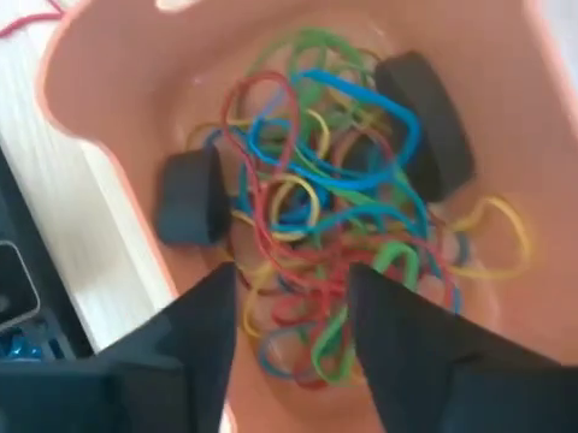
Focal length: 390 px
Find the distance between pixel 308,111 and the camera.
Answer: 0.161 meters
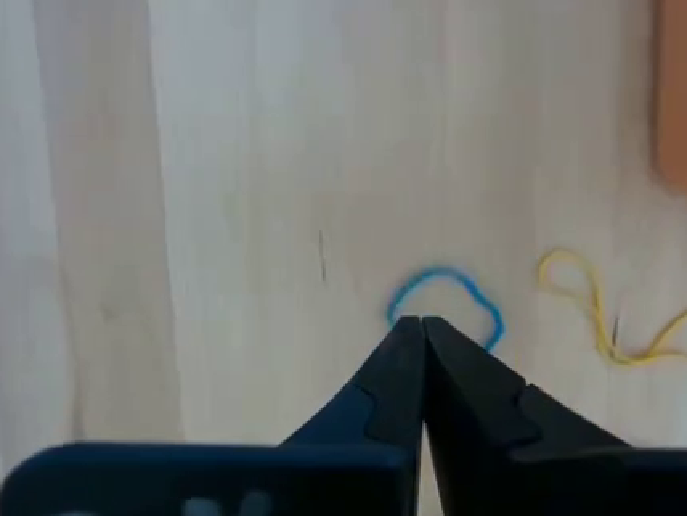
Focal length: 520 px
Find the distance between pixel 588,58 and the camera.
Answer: 0.261 meters
